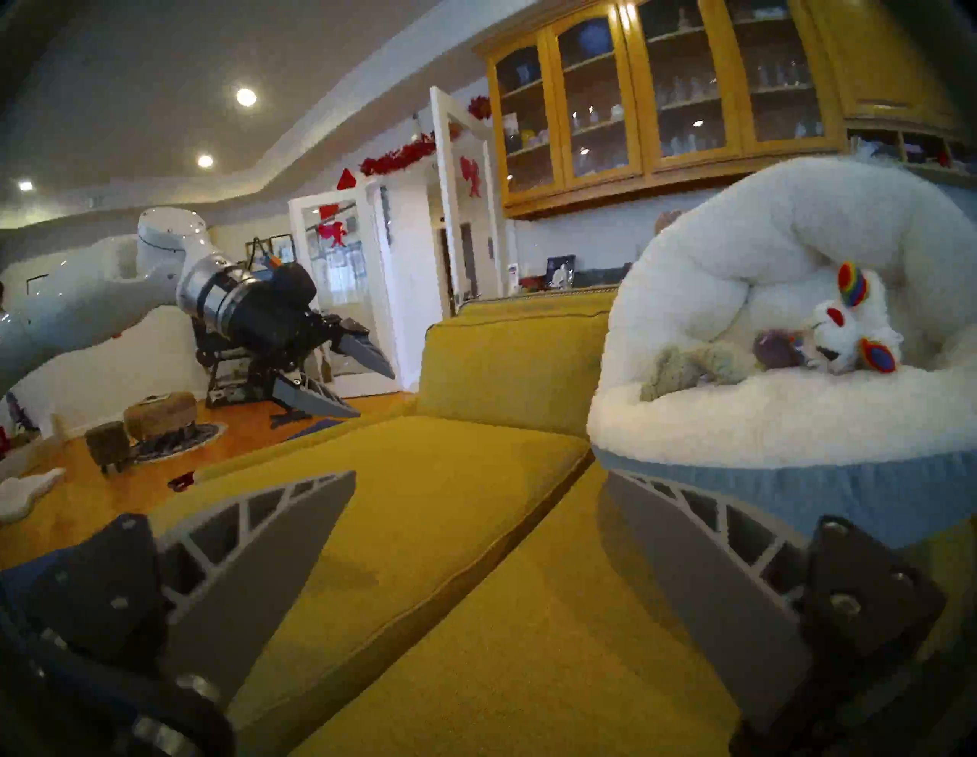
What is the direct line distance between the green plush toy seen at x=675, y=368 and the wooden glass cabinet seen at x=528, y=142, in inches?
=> 84 inches.
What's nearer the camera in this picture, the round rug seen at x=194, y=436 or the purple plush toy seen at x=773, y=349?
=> The purple plush toy.
